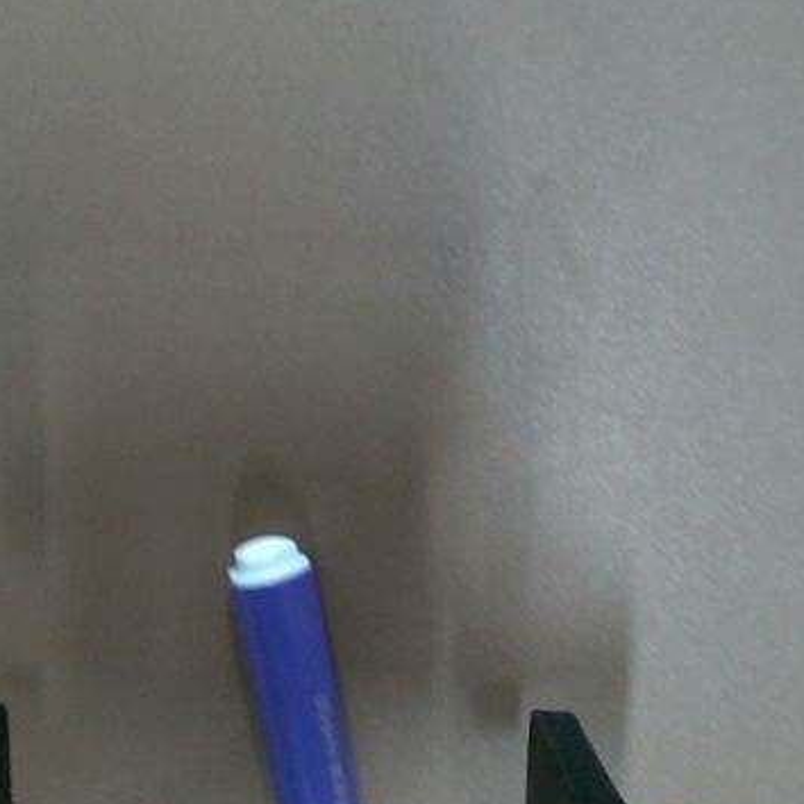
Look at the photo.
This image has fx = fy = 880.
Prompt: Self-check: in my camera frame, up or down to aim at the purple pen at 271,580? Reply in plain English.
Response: Shift up.

